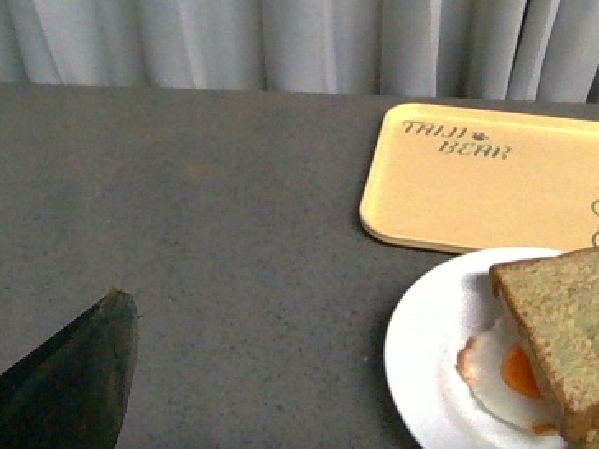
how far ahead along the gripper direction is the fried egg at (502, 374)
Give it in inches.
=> The fried egg at (502, 374): 7.9 inches.
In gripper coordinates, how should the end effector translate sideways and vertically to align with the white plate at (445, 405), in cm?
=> Move the gripper 5.3 centimetres right and 22.7 centimetres down.
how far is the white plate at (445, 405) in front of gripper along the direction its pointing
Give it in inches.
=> 7.0 inches more.
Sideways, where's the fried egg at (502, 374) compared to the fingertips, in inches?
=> 3.5 inches right, roughly.
